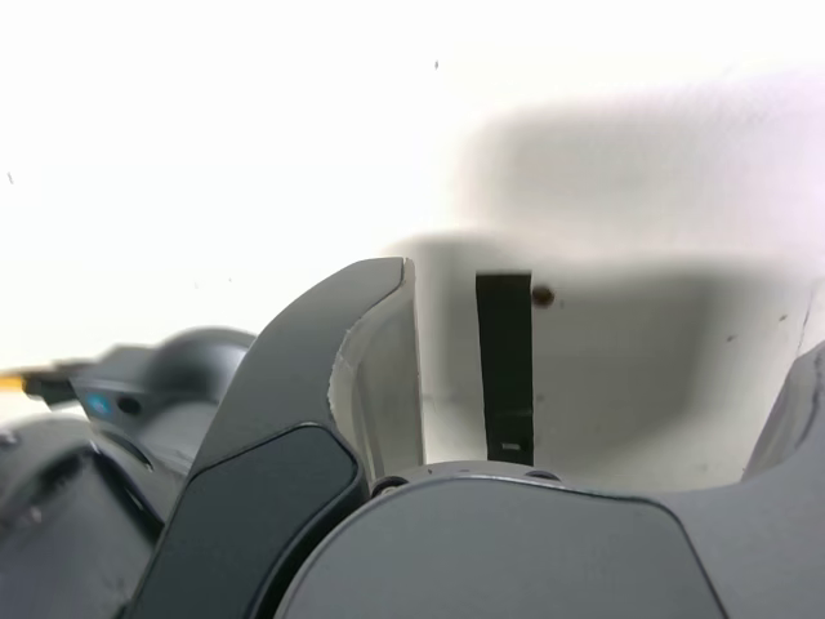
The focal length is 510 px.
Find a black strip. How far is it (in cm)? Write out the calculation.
Pixel: (503, 295)
Edges: (483, 370), (532, 369)
Apparent size = √((532 − 483)² + (370 − 369)²) = 49 px
Real size ≈ 1.9 cm
Depth = focal length × real size / apparent size = 510 × 1.9 / 49 = 19.8 cm
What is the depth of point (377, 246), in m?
0.19
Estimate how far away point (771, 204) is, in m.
0.16
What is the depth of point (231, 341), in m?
0.21
